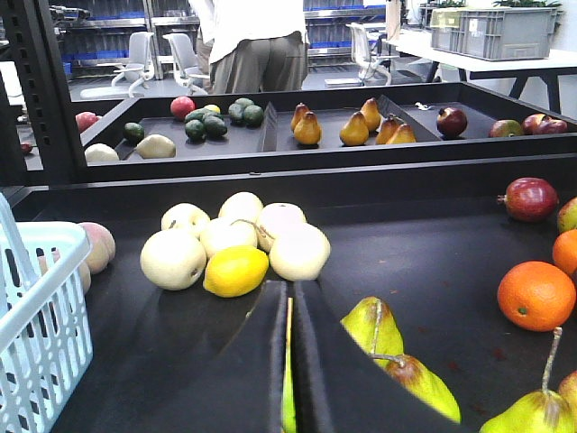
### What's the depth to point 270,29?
Approx. 181.5 centimetres.

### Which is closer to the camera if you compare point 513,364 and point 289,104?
Point 513,364.

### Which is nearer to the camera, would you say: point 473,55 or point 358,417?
Point 358,417.

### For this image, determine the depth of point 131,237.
Approx. 77.2 centimetres.

